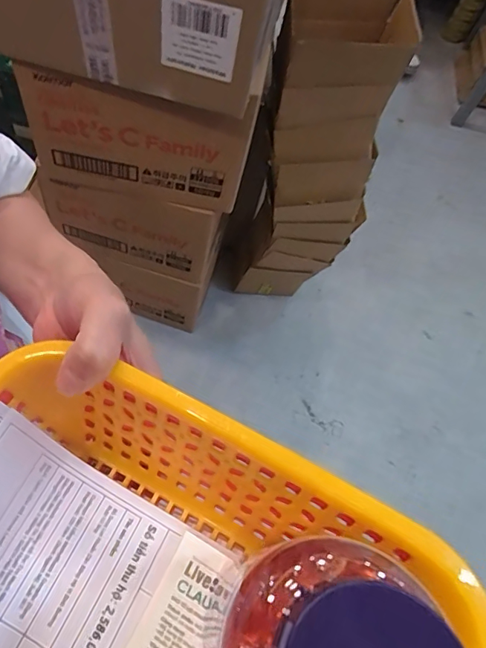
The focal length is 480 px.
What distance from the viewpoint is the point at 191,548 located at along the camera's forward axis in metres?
0.23

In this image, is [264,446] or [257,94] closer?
[264,446]

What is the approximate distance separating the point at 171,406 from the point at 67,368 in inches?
1.89

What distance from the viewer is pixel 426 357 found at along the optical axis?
160.8cm

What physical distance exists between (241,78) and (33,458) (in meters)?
0.56

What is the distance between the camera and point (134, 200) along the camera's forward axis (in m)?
0.97

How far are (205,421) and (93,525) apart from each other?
97mm

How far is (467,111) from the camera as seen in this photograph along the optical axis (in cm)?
213.8

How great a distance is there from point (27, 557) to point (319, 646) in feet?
0.55

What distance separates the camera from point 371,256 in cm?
173.2

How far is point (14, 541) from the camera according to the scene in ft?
0.74

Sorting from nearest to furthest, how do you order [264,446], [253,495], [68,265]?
[264,446] → [253,495] → [68,265]

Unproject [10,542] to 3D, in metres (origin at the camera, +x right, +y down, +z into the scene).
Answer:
(-0.115, 0.106, 0.222)

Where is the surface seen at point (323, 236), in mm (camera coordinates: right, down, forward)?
(187, -227, 1261)

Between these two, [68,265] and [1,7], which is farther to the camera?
[1,7]

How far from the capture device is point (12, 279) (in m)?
0.28

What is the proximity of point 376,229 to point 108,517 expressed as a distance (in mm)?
1719

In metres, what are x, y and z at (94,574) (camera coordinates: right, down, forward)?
(-0.076, 0.124, 0.237)

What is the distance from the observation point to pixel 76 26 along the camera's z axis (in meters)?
0.60

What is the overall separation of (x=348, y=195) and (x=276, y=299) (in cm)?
55.6

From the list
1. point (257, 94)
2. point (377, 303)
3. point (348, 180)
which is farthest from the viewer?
point (377, 303)

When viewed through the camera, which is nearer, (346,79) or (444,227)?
(346,79)

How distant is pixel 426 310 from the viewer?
1655mm
